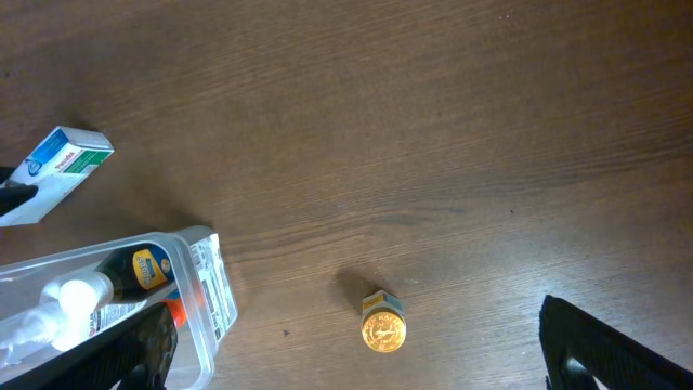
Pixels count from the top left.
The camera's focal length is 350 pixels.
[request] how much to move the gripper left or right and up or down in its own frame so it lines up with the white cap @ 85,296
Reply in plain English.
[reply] It's 19.1 cm to the left and 10.4 cm down in the gripper's frame.
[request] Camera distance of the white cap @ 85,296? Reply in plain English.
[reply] I'd estimate 25.6 cm.
